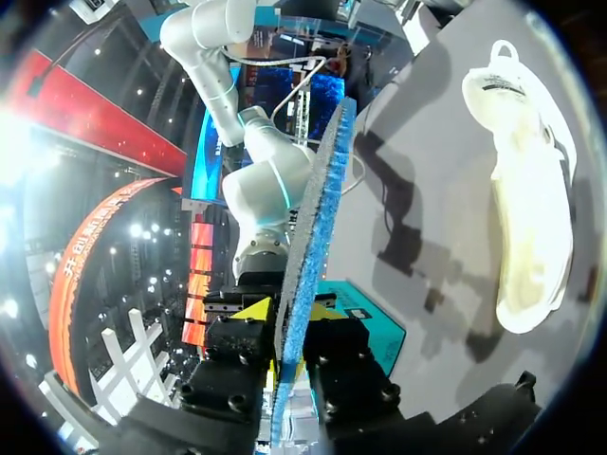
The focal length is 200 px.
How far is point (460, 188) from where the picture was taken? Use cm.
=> 23.5cm
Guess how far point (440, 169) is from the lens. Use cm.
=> 27.9cm
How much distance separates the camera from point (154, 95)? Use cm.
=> 334.5cm
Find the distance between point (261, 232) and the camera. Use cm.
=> 31.8cm
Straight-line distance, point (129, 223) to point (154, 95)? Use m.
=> 3.349m
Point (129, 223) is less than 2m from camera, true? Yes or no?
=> no
